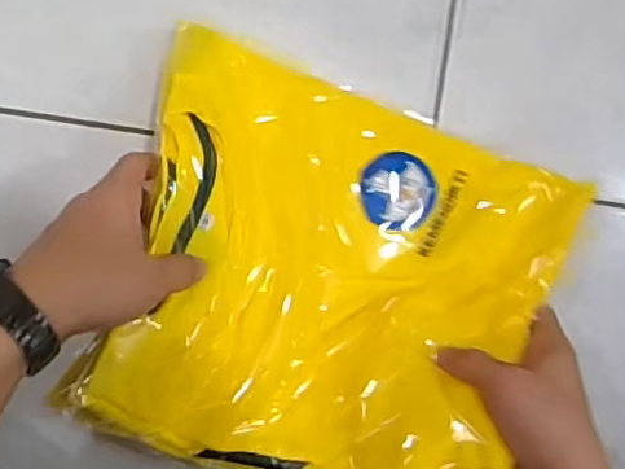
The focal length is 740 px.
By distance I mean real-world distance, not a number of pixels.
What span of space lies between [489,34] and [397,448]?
31.8cm

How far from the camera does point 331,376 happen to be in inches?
19.44

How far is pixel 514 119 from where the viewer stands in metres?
0.599

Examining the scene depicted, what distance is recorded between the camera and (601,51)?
0.604m

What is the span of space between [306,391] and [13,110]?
28.2 centimetres

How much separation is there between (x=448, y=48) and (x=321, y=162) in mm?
138

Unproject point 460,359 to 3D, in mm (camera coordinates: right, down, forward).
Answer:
(96, 82, 487)

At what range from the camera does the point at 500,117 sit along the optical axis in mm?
596

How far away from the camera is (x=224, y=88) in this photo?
1.676 ft

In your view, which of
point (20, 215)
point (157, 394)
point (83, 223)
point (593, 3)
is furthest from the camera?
point (593, 3)

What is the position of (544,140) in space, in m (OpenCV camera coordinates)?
(0.182, -0.073, 0.604)

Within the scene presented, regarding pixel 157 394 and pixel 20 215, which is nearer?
pixel 157 394

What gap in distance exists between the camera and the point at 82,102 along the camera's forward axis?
527 mm

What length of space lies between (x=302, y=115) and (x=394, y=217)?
96mm

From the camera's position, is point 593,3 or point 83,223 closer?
point 83,223

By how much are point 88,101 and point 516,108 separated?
1.070ft

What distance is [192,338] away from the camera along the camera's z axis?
46.7 centimetres

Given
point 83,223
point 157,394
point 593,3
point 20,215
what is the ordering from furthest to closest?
point 593,3
point 20,215
point 157,394
point 83,223

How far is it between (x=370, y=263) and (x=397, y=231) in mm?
31

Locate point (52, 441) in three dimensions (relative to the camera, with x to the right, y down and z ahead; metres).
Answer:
(-0.189, 0.150, 0.525)

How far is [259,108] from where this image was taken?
51.6 cm

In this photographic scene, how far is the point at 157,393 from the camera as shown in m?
0.458
